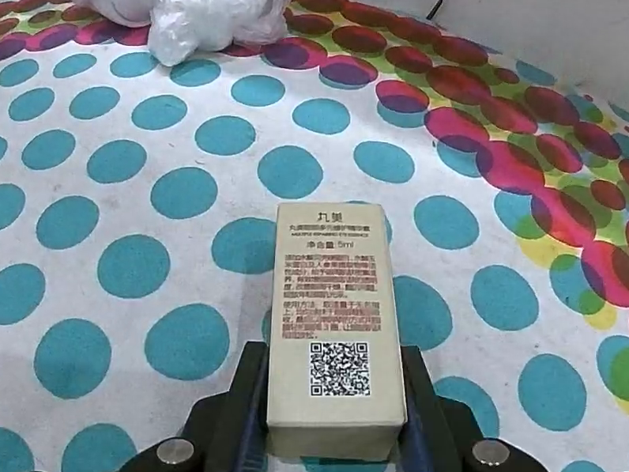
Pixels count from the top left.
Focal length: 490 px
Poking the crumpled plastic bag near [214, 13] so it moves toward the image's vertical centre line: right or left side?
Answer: Left
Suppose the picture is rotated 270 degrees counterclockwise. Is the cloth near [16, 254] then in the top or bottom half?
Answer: Top
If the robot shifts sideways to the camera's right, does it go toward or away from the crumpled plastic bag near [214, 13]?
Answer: Away from
